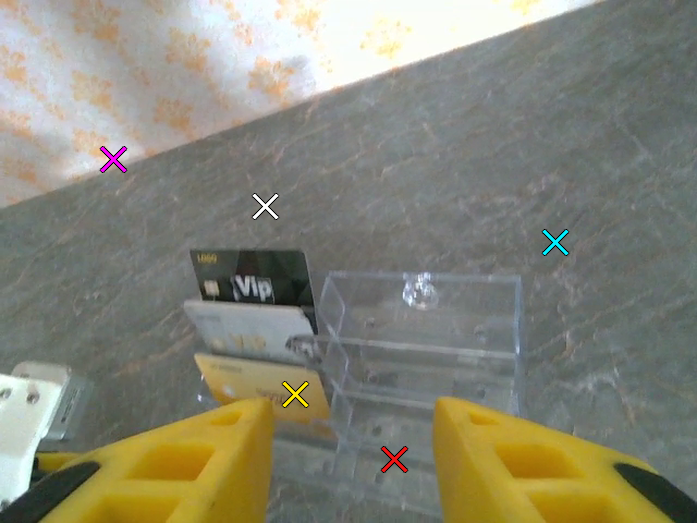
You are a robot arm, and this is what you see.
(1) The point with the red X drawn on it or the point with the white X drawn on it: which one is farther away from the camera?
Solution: Probably the point with the white X drawn on it.
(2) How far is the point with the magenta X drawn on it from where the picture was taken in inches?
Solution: Estimated at 23.9 inches.
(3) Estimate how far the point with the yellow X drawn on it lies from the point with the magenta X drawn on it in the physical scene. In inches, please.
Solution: The distance is about 20.5 inches.
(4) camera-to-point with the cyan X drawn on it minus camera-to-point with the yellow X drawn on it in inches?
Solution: By about 2.0 inches.
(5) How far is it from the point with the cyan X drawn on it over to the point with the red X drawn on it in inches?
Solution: 7.3 inches
